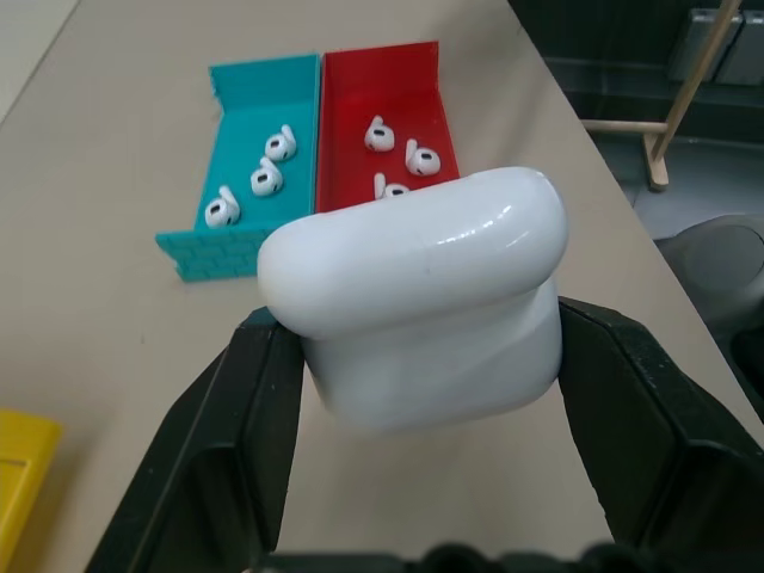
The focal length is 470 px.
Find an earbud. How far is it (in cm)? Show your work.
Location: (423, 161)
Opposite edges: (406, 157), (438, 157)
Span in pixels = 438 - 406 = 32 px
True span ~ 1.7 cm
Distance = focal length * true span / span in pixels = 470 * 1.7 / 32 = 25.0 cm
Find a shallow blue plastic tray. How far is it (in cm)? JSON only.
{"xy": [266, 94], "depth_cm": 29.9}
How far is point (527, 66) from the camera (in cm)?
31.6
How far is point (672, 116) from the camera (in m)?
1.033
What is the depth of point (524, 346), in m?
0.086
